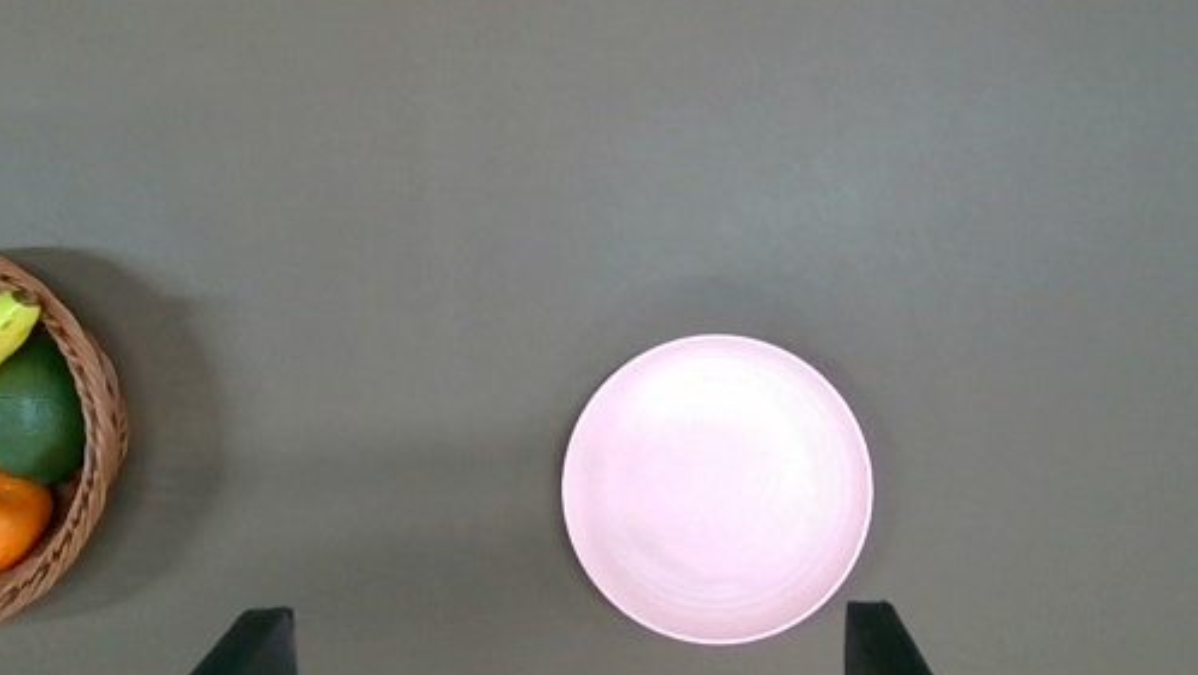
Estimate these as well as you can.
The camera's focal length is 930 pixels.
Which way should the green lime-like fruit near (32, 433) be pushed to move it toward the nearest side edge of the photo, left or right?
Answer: left
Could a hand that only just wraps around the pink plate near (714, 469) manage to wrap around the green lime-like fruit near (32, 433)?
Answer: yes
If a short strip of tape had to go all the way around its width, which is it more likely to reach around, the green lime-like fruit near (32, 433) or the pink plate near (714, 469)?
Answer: the green lime-like fruit
